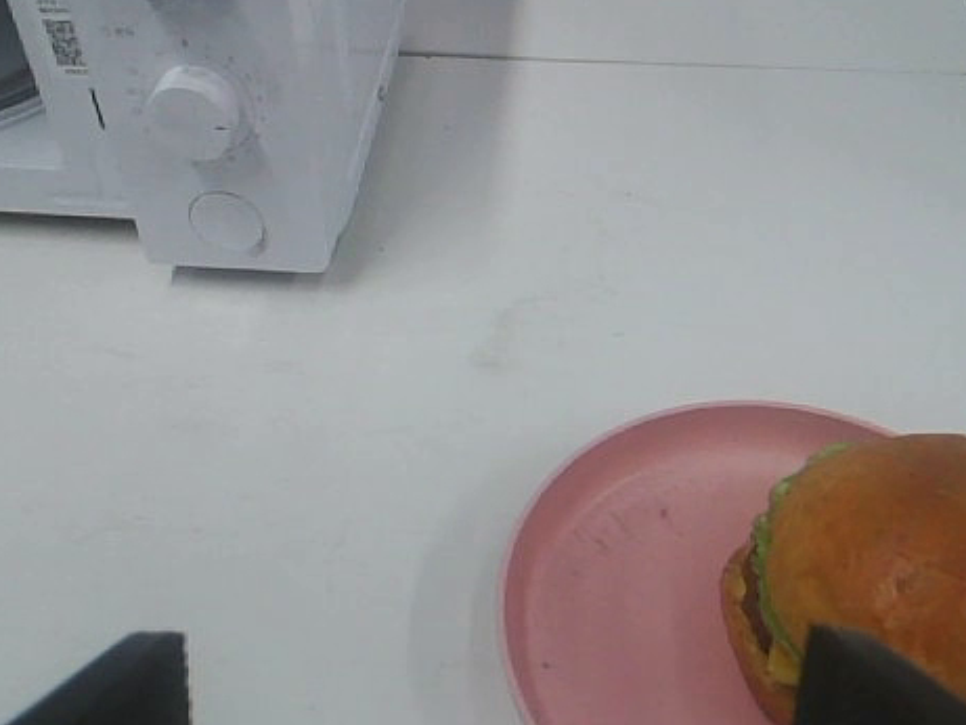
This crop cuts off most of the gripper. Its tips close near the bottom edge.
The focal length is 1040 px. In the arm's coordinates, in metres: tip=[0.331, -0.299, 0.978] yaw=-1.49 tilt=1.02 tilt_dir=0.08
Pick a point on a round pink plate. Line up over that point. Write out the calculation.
Round pink plate: pixel (627, 602)
Spot straight below the gripper: below the image
Gap right in the image ~ 0.059 m
Gap up in the image ~ 0.150 m
Image right, in the arm's axes = (cos(yaw), sin(yaw)) = (cos(-1.49), sin(-1.49)) = (0.081, -0.997)
Image up, in the arm's axes = (-sin(yaw), cos(yaw)) = (0.997, 0.081)
Move = gap right * image right + gap up * image up = 0.059 * (0.081, -0.997) + 0.150 * (0.997, 0.081) = (0.154, -0.047) m
New position = tip + move = (0.331, -0.299) + (0.154, -0.047) = (0.485, -0.346) m
Length of the move = sqrt(0.154**2 + (-0.047)**2) = 0.161 m
Lined up before moving (within 0.02 m)? 0.161 >= 0.02, so no
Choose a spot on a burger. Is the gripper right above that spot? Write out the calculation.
Burger: pixel (931, 550)
Spot straight below the gripper: below the image
Gap right in the image ~ 0.127 m
Gap up in the image ~ 0.105 m
Image right, in the arm's axes = (cos(yaw), sin(yaw)) = (cos(-1.49), sin(-1.49)) = (0.081, -0.997)
Image up, in the arm's axes = (-sin(yaw), cos(yaw)) = (0.997, 0.081)
Move = gap right * image right + gap up * image up = 0.127 * (0.081, -0.997) + 0.105 * (0.997, 0.081) = (0.115, -0.118) m
New position = tip + move = (0.331, -0.299) + (0.115, -0.118) = (0.446, -0.417) m
Length of the move = sqrt(0.115**2 + (-0.118)**2) = 0.165 m
Lined up (within 0.02 m)? 0.165 >= 0.02, so no
